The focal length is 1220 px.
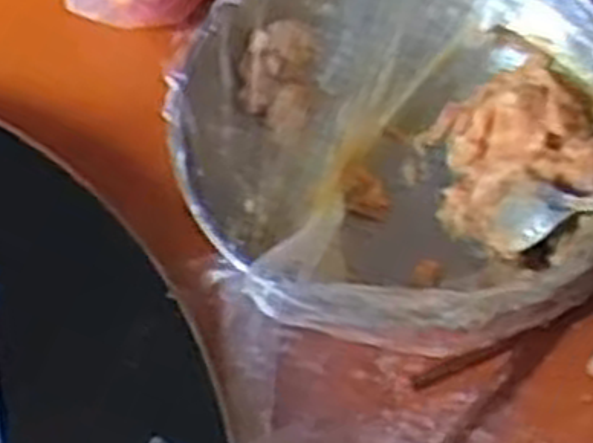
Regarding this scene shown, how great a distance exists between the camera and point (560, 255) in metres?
0.650

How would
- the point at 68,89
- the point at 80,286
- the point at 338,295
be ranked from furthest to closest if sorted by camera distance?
the point at 68,89 → the point at 80,286 → the point at 338,295

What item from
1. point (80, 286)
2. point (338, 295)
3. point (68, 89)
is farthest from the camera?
point (68, 89)

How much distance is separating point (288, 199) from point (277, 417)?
11.7 cm

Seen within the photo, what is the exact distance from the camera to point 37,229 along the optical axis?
68.8 cm

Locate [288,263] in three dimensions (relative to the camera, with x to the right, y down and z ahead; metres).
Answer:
(-0.004, 0.021, 0.617)

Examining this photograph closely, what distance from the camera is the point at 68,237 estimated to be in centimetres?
68.3

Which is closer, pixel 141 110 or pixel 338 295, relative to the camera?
pixel 338 295

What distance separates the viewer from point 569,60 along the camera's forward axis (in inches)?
27.27

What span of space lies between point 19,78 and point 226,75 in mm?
143

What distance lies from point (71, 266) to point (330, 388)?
16.2 centimetres

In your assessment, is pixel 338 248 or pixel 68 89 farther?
pixel 68 89

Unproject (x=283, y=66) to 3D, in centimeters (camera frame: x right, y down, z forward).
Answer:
(-0.8, -9.2, 71.9)

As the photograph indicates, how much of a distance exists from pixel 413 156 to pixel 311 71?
78 mm

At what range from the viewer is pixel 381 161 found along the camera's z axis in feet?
2.313

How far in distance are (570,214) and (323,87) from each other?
0.161m

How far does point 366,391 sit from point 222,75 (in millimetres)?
200

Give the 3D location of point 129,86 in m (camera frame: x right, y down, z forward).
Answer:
(-0.101, -0.082, 0.737)

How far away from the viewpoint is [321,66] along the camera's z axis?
0.713 metres

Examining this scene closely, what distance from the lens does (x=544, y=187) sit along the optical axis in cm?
65.6

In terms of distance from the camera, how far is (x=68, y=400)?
2.220 feet

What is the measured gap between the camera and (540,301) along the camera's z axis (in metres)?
0.616

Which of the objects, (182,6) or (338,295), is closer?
(338,295)
